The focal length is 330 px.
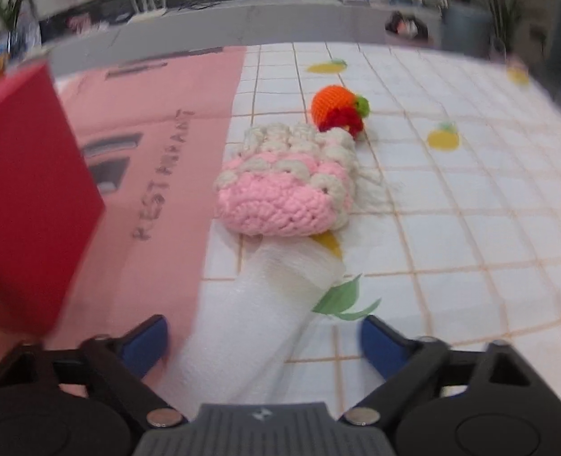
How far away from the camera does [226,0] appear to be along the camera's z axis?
141.0cm

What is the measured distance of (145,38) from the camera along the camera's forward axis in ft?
4.410

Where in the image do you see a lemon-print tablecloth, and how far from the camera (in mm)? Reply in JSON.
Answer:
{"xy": [471, 229], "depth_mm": 197}

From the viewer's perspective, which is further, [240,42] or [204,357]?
[240,42]

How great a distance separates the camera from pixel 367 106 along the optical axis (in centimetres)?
26.2

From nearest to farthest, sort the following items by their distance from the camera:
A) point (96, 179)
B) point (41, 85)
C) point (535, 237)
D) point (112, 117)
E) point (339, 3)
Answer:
point (41, 85), point (535, 237), point (96, 179), point (112, 117), point (339, 3)

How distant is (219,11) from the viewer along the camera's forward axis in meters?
1.293

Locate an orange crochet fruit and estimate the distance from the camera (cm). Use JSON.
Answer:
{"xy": [334, 110], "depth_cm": 25.5}

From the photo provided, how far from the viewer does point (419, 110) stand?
298mm

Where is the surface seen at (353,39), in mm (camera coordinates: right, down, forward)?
(358, -902, 1410)

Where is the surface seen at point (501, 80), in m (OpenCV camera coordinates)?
(0.316, -0.211, 0.370)

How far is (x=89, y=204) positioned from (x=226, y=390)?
0.516 feet

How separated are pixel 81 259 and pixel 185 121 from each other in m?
0.164

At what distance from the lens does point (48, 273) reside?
16.0 centimetres

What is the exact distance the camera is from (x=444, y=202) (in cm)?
21.6

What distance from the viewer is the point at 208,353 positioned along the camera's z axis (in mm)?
151

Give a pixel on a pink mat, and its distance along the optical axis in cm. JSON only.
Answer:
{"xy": [161, 126], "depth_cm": 29.7}

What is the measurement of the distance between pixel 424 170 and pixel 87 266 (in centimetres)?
24.9

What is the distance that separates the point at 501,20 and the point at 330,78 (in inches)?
71.63

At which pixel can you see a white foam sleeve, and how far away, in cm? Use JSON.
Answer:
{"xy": [256, 315], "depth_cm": 16.3}

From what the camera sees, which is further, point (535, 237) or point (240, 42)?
point (240, 42)
